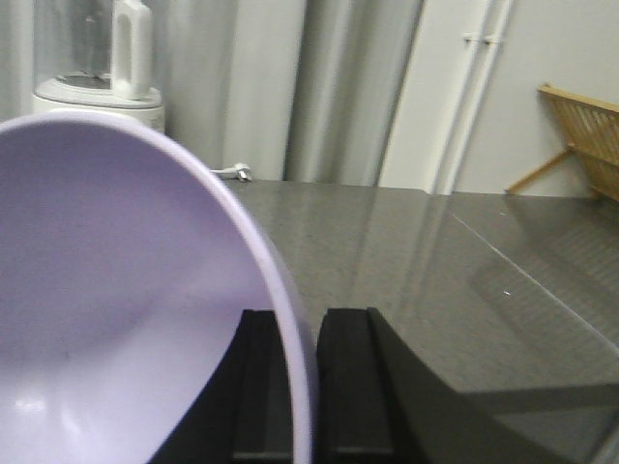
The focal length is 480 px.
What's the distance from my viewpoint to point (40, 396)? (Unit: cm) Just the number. 15.5
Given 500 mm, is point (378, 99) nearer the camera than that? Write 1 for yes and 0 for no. 0
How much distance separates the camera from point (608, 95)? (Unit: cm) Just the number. 114.6
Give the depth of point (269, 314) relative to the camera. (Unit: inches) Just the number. 4.3
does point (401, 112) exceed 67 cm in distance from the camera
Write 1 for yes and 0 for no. 1
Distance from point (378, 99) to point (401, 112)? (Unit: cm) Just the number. 5.9
